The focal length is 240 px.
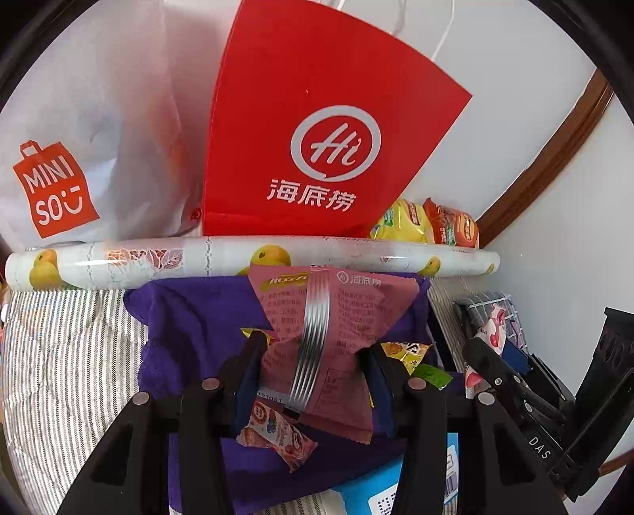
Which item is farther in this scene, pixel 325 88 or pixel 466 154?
pixel 466 154

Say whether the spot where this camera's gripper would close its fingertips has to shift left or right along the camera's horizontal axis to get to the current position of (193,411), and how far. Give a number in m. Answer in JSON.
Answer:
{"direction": "left", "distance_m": 0.036}

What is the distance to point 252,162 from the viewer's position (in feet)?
0.642

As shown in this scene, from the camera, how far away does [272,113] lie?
158mm

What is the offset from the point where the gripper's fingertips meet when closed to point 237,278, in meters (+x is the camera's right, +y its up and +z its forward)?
(-0.071, 0.031, 0.094)

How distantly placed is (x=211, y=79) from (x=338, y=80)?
15.3 centimetres

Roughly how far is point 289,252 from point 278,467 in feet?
0.671

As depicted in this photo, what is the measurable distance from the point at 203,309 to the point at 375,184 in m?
0.220

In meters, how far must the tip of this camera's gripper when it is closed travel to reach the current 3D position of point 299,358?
0.033

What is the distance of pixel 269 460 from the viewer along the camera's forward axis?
16.6 centimetres

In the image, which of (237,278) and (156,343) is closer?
(156,343)

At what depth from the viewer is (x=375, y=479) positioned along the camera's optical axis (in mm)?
141

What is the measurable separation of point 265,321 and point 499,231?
67.9 centimetres

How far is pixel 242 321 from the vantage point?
23.2 cm

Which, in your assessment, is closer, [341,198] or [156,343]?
[156,343]

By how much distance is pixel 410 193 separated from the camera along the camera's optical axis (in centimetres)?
44.0

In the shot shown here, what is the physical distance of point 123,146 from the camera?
11.7 centimetres

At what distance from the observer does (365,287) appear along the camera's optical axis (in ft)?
0.352

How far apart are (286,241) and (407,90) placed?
184 mm

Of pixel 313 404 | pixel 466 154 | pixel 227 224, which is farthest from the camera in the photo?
pixel 466 154

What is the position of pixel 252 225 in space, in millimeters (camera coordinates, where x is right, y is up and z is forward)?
(-68, 56, 264)

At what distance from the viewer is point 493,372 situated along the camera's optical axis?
11.4cm

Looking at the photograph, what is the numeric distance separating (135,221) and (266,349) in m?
0.183

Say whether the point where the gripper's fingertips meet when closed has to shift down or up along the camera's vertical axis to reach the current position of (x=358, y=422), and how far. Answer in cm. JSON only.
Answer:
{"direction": "down", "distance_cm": 3.6}

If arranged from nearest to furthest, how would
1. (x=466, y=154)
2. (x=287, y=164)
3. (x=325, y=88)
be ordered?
1. (x=325, y=88)
2. (x=287, y=164)
3. (x=466, y=154)

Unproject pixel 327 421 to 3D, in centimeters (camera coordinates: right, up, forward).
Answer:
(0.7, -7.0, 10.2)

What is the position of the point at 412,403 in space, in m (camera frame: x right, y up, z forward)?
(0.033, -0.043, 0.068)
